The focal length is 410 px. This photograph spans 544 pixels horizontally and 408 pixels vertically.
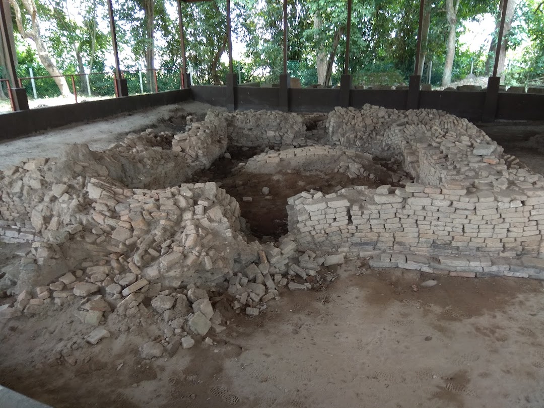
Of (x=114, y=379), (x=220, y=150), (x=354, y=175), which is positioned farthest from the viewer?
(x=220, y=150)

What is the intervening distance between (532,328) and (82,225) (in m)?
4.88

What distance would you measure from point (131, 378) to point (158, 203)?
2122 mm

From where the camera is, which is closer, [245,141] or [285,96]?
[245,141]

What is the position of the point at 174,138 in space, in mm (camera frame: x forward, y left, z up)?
(9102, 2191, 1470)

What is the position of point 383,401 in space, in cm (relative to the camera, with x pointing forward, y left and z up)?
(323, -88, -156)

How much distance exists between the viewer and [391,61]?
16938 millimetres

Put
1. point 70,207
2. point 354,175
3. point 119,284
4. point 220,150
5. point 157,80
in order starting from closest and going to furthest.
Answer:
point 119,284 < point 70,207 < point 354,175 < point 220,150 < point 157,80

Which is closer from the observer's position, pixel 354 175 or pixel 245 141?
pixel 354 175

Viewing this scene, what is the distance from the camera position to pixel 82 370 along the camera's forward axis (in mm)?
3311

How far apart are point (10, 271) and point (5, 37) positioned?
707cm

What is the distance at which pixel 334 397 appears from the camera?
10.7 feet

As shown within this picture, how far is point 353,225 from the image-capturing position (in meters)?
5.24

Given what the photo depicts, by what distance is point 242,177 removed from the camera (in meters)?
8.45

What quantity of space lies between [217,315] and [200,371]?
70 centimetres

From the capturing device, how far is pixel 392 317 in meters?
4.24

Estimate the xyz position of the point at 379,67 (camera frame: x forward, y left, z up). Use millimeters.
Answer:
(16594, -4386, 5577)

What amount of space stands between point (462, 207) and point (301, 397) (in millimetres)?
3038

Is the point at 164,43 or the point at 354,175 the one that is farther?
the point at 164,43

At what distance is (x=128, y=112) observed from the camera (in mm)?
12797

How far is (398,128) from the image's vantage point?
9.38 meters

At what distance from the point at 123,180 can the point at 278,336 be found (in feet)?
12.8

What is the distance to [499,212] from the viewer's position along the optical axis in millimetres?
4863
